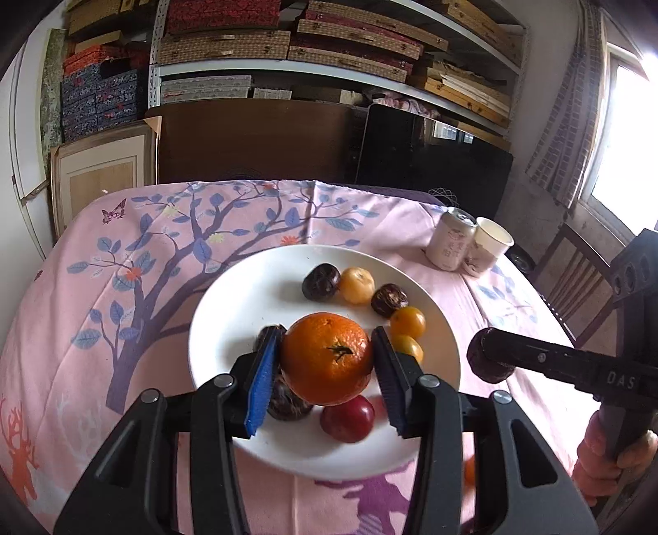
1. How far apart, point to point, are the surface at 471,400 and the surface at 524,157?
162.2 cm
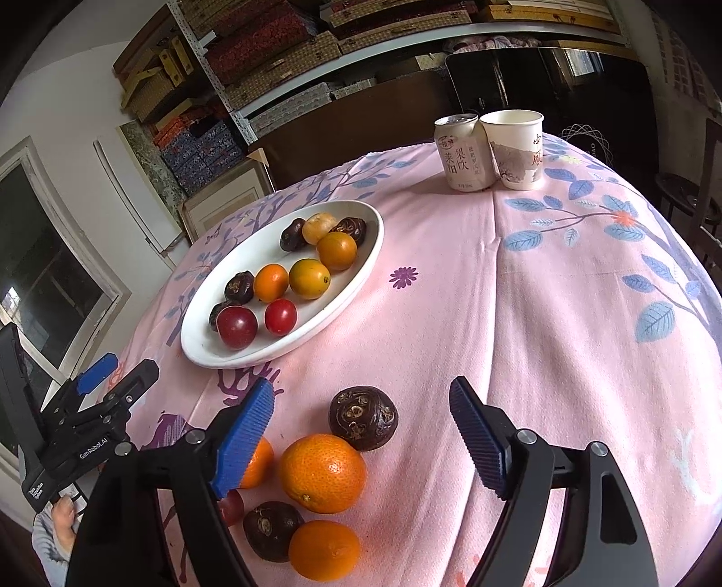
2. How far apart, point to point, are the surface at 335,526 and the surface at 500,297?
17.8 cm
